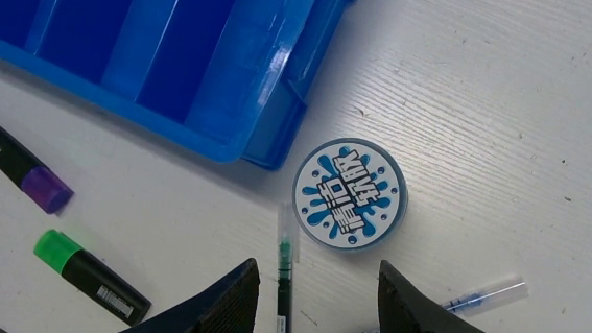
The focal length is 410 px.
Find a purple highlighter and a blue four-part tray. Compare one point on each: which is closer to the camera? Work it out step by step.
Purple highlighter: at (19, 164), depth ≈ 33.1 cm
Blue four-part tray: at (203, 54), depth ≈ 29.9 cm
Depths: 29.9 < 33.1
Closer to the camera: blue four-part tray
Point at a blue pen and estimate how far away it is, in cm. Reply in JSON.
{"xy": [512, 290], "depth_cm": 27.5}
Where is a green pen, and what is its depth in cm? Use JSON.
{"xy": [286, 219], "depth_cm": 29.7}
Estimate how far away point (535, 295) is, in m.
0.273
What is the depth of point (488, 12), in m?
0.276
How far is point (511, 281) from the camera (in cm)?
27.6
